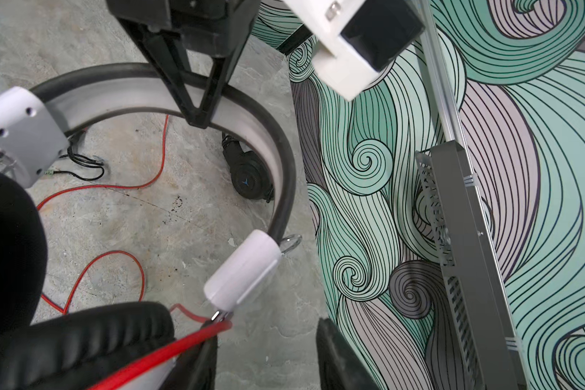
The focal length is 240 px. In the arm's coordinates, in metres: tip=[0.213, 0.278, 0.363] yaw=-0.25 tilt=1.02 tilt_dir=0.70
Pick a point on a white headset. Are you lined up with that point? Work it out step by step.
White headset: at (244, 269)
Spot straight below the gripper: (86, 291)
Offset right in the picture ≈ -0.003 m
Offset up in the picture ≈ 0.022 m
Picture right, in the arm's axes = (cos(yaw), sin(yaw)) = (cos(-0.25), sin(-0.25)) = (0.969, -0.247)
Picture up, in the arm's axes = (-sin(yaw), cos(yaw)) = (0.247, 0.969)
Move = offset right · picture right + offset up · picture up = -0.003 · (0.969, -0.247) + 0.022 · (0.247, 0.969) = (0.003, 0.022) m
Goal = tip + move = (0.213, 0.278) + (0.003, 0.022) = (0.216, 0.300) m
Distance to move = √(0.003² + 0.022²) = 0.022 m
Lined up (within 0.02 m)? 0.022 ≥ 0.02, so no
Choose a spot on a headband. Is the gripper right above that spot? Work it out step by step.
Headband: at (281, 175)
Spot straight below the gripper: (86, 291)
Offset right in the picture ≈ 0.028 m
Offset up in the picture ≈ 0.072 m
Picture right, in the arm's axes = (cos(yaw), sin(yaw)) = (cos(-0.25), sin(-0.25)) = (0.969, -0.247)
Picture up, in the arm's axes = (-sin(yaw), cos(yaw)) = (0.247, 0.969)
Move = offset right · picture right + offset up · picture up = 0.028 · (0.969, -0.247) + 0.072 · (0.247, 0.969) = (0.045, 0.063) m
Goal = tip + move = (0.213, 0.278) + (0.045, 0.063) = (0.258, 0.341) m
Distance to move = √(0.045² + 0.063²) = 0.077 m
Lined up (within 0.02 m)? 0.077 ≥ 0.02, so no
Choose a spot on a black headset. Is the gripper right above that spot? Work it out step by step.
Black headset: at (248, 175)
Spot straight below the gripper: (86, 291)
Offset right in the picture ≈ 0.233 m
Offset up in the picture ≈ 0.203 m
Picture right, in the arm's axes = (cos(yaw), sin(yaw)) = (cos(-0.25), sin(-0.25)) = (0.969, -0.247)
Picture up, in the arm's axes = (-sin(yaw), cos(yaw)) = (0.247, 0.969)
Move = offset right · picture right + offset up · picture up = 0.233 · (0.969, -0.247) + 0.203 · (0.247, 0.969) = (0.276, 0.139) m
Goal = tip + move = (0.213, 0.278) + (0.276, 0.139) = (0.489, 0.417) m
Distance to move = √(0.276² + 0.139²) = 0.309 m
Lined up (within 0.02 m)? 0.309 ≥ 0.02, so no
